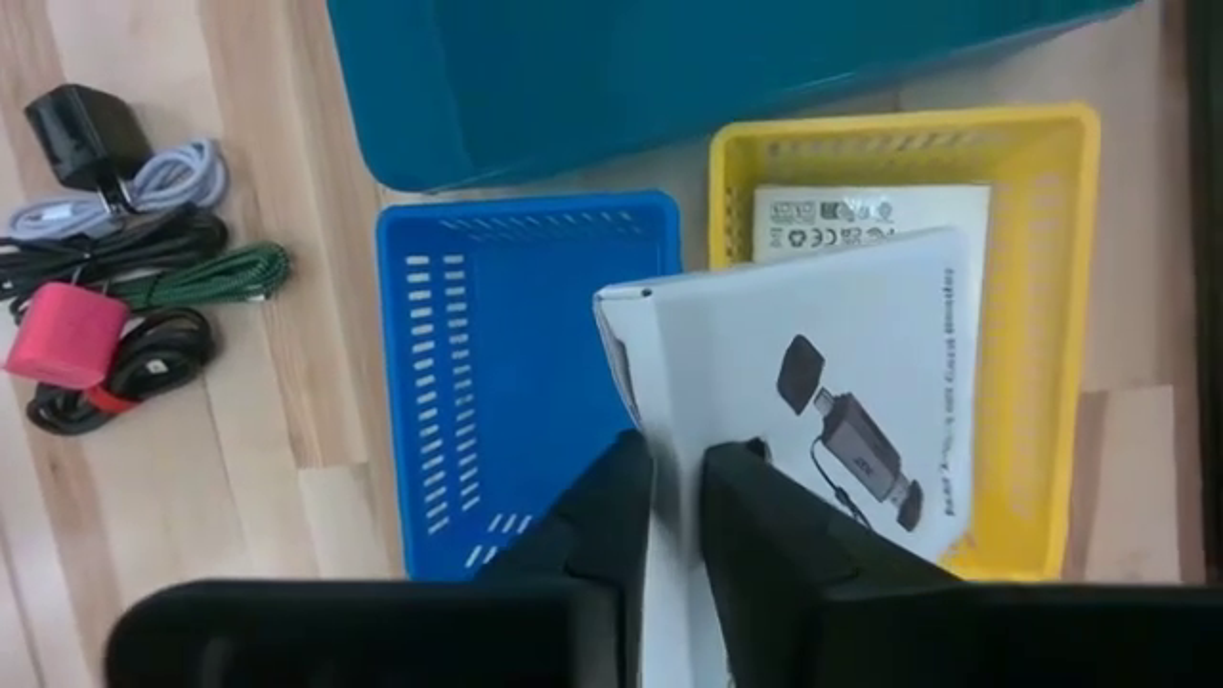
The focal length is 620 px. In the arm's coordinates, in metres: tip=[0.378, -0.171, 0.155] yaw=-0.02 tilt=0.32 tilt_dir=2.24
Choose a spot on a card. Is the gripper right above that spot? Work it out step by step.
Card: pixel (870, 216)
Where the gripper would land: (720, 350)
Error right in the picture ≈ 0.055 m
Error up in the picture ≈ 0.054 m
Picture right, in the arm's axes = (cos(yaw), sin(yaw)) = (cos(-0.02), sin(-0.02)) = (1.000, -0.020)
Picture up, in the arm's axes = (-sin(yaw), cos(yaw)) = (0.020, 1.000)
Move = error right × picture right + error up × picture up = 0.055 × (1.000, -0.020) + 0.054 × (0.020, 1.000) = (0.056, 0.053) m
Target = tip + move = (0.378, -0.171) + (0.056, 0.053) = (0.434, -0.118) m
Length of the move = √(0.056² + 0.053²) = 0.077 m
Lined up (within 0.02 m)? 0.077 ≥ 0.02, so no
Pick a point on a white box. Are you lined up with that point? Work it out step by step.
White box: pixel (822, 390)
Where the gripper would land: (720, 350)
Error right in the picture ≈ 0.028 m
Error up in the picture ≈ 0.008 m, ignoring height (the point only appears below the landing spot because of the viewpoint)
Picture right, in the arm's axes = (cos(yaw), sin(yaw)) = (cos(-0.02), sin(-0.02)) = (1.000, -0.020)
Picture up, in the arm's axes = (-sin(yaw), cos(yaw)) = (0.020, 1.000)
Move = error right × picture right + error up × picture up = 0.028 × (1.000, -0.020) + 0.008 × (0.020, 1.000) = (0.028, 0.007) m
Target = tip + move = (0.378, -0.171) + (0.028, 0.007) = (0.406, -0.164) m
Length of the move = √(0.028² + 0.007²) = 0.029 m
Lined up (within 0.02 m)? 0.029 ≥ 0.02, so no
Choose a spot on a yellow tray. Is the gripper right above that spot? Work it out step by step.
Yellow tray: pixel (1061, 327)
Where the gripper would land: (720, 350)
Error right in the picture ≈ 0.110 m
Error up in the picture ≈ 0.016 m
Picture right, in the arm's axes = (cos(yaw), sin(yaw)) = (cos(-0.02), sin(-0.02)) = (1.000, -0.020)
Picture up, in the arm's axes = (-sin(yaw), cos(yaw)) = (0.020, 1.000)
Move = error right × picture right + error up × picture up = 0.110 × (1.000, -0.020) + 0.016 × (0.020, 1.000) = (0.110, 0.014) m
Target = tip + move = (0.378, -0.171) + (0.110, 0.014) = (0.488, -0.157) m
Length of the move = √(0.110² + 0.014²) = 0.111 m
Lined up (within 0.02 m)? 0.111 ≥ 0.02, so no
